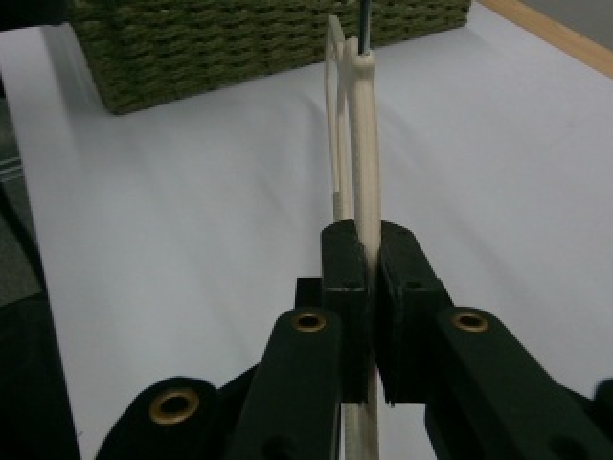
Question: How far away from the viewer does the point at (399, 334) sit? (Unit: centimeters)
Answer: Roughly 7.7 centimetres from the viewpoint.

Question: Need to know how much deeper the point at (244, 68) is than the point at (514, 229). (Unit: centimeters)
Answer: Depth difference is 9.2 centimetres.

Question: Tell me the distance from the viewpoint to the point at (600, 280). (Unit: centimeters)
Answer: Roughly 24.2 centimetres.

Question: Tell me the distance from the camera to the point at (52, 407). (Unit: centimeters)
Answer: Depth: 32.5 centimetres.

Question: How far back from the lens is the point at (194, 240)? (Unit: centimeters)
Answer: 26.1 centimetres from the camera.

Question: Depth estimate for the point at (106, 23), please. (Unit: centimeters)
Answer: Approximately 29.2 centimetres.

